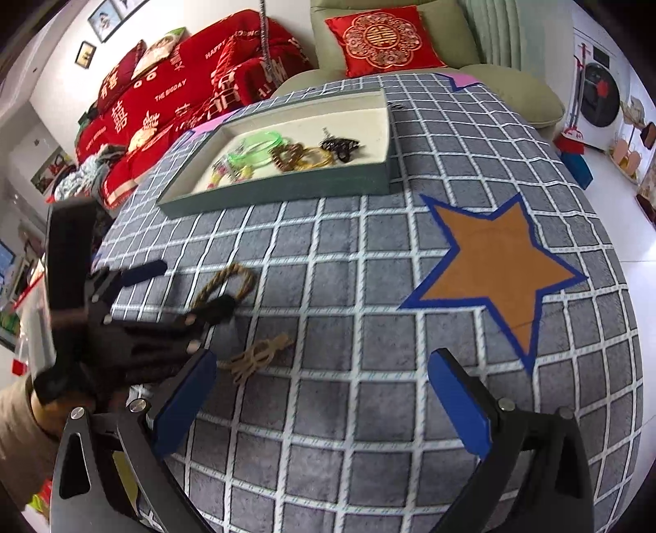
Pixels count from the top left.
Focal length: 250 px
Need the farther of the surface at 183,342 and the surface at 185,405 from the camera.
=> The surface at 183,342.
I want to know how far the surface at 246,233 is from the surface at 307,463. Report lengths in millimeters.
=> 200 millimeters.
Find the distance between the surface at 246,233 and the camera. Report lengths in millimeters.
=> 232 millimeters.
